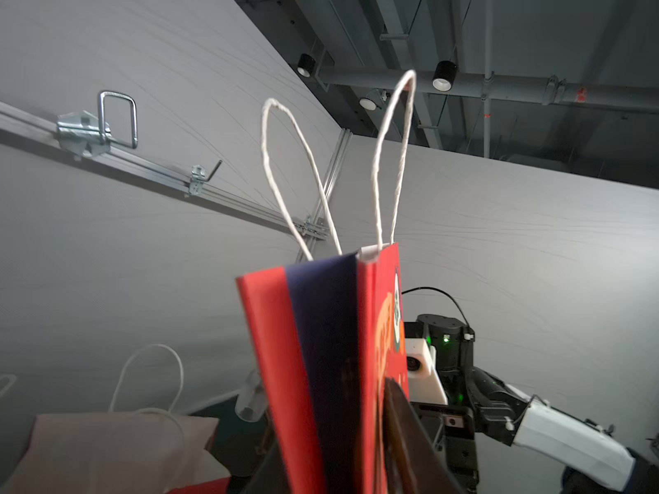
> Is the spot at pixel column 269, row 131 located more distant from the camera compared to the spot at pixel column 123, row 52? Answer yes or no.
Yes.
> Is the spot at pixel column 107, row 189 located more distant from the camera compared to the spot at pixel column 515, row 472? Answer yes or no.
No.
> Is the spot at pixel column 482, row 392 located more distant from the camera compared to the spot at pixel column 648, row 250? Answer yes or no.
No.
